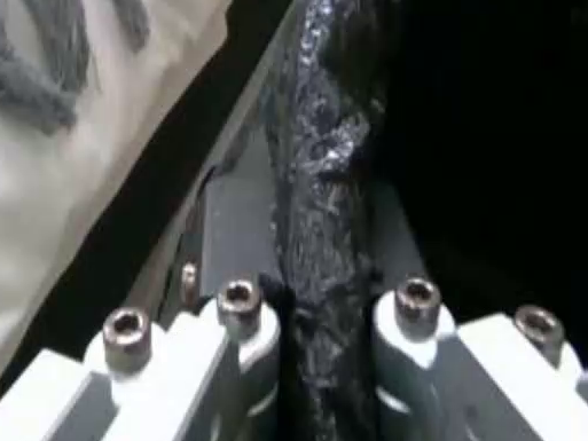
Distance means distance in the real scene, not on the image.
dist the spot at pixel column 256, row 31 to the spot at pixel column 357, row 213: 587 millimetres
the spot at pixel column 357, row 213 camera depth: 102 millimetres
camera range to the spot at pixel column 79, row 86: 314 millimetres
